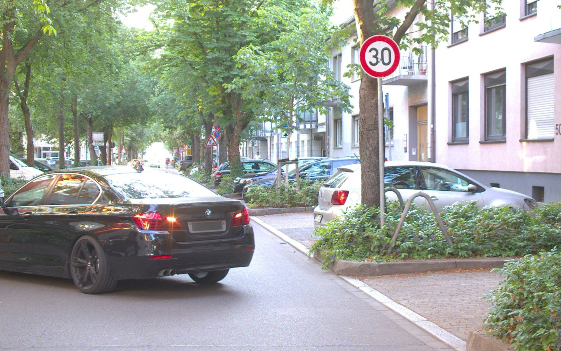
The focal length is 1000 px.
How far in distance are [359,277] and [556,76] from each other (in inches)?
486

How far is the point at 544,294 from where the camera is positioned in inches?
278

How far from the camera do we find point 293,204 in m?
28.0

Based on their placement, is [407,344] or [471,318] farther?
[471,318]

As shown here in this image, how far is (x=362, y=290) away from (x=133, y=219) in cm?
299

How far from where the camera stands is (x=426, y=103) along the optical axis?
35457 millimetres

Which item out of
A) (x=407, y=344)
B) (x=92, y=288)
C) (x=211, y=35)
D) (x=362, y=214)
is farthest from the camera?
(x=211, y=35)

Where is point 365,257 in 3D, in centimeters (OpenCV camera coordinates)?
(117, 114, 1351)

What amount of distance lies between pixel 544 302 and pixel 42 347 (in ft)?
13.0

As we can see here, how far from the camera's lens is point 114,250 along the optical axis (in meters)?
10.8

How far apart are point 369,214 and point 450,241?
4.03ft

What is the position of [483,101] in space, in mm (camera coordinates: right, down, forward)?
(5857, -1988, 28659)

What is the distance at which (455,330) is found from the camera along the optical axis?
9002mm

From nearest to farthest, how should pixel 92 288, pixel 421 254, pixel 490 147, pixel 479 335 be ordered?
pixel 479 335 < pixel 92 288 < pixel 421 254 < pixel 490 147

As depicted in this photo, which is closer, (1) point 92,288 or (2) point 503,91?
(1) point 92,288

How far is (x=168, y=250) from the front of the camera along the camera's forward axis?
35.1 feet

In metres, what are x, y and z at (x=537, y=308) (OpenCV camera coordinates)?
(1.81, 0.95, 6.99)

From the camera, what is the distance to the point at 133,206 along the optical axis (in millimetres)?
10942

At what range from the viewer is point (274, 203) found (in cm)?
2824

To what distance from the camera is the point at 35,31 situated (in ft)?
112

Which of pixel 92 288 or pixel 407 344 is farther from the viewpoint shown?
pixel 92 288

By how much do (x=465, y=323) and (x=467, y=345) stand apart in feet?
3.13

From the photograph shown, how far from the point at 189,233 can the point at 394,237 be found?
4103 millimetres
